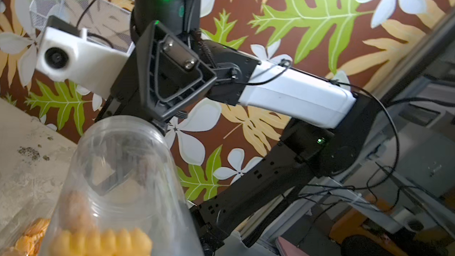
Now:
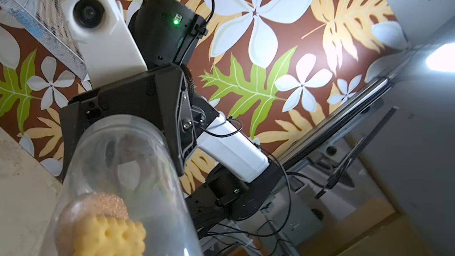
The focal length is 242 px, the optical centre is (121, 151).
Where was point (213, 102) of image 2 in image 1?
[272, 46]
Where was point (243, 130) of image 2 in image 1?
[319, 67]
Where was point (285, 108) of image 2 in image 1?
[375, 22]
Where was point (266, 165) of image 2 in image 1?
[352, 102]
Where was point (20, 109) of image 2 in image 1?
[76, 116]
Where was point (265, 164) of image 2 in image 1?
[350, 100]
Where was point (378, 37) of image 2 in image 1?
out of view
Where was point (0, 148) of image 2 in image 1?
[66, 154]
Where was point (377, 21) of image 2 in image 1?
out of view
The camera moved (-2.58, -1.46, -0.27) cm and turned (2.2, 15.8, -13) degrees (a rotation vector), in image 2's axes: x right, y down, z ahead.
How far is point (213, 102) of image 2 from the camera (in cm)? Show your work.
In image 1: (272, 46)
Lens distortion: small, but non-square pixels can throw off triangulation
Depth ≈ 69.7 cm
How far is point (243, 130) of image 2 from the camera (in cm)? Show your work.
In image 1: (319, 67)
Lens distortion: small, but non-square pixels can throw off triangulation
Depth ≈ 71.5 cm
